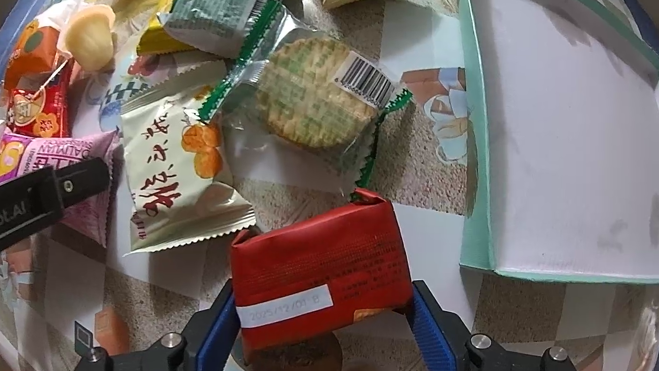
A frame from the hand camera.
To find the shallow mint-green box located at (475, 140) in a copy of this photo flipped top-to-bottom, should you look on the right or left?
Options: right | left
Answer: right
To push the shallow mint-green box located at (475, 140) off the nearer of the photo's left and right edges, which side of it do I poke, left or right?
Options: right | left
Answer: left
